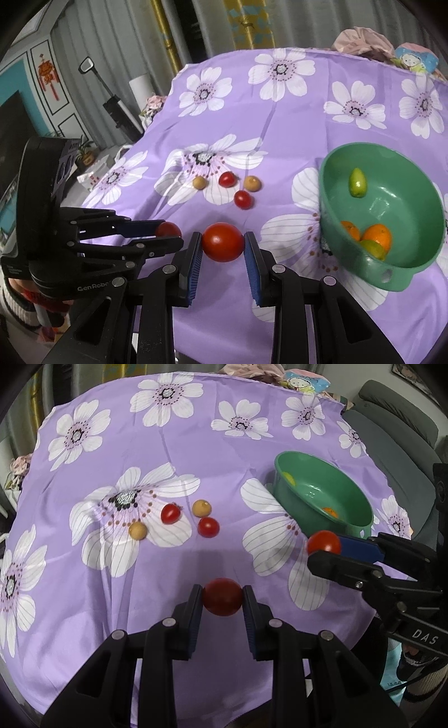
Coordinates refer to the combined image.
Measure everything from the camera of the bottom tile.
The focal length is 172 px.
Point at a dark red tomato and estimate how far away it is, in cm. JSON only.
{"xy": [222, 597], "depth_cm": 10.6}
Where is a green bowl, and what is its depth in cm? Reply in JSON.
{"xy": [350, 495], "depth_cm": 28.3}
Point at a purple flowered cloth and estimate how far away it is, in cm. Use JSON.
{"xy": [140, 448], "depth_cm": 35.0}
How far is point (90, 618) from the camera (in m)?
0.122
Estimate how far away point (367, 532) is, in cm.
18.8
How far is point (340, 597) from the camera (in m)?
0.172
